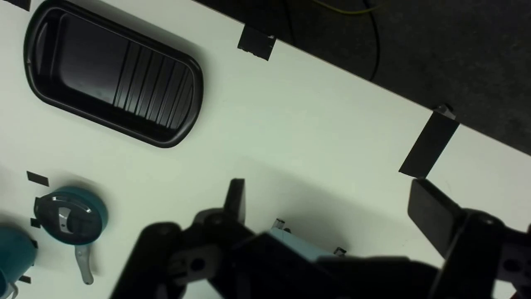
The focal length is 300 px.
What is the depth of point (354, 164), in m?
0.515
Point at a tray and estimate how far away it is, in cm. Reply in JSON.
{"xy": [105, 74], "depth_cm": 46.6}
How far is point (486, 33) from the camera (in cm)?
116.0
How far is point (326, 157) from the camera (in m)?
0.512
